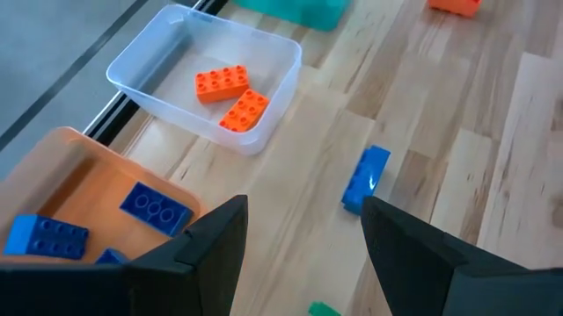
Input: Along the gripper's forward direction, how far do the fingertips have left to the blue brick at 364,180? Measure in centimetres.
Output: 15.2 centimetres.
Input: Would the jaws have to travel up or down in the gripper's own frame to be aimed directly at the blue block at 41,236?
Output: Down.
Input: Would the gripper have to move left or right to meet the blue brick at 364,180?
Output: Right.
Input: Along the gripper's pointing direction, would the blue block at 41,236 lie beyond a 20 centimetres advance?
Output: Nope.
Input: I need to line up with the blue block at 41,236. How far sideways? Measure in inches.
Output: Left 8.6 inches.
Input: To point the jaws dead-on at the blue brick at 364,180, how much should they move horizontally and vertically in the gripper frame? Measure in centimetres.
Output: Right 6.6 centimetres / down 5.5 centimetres.
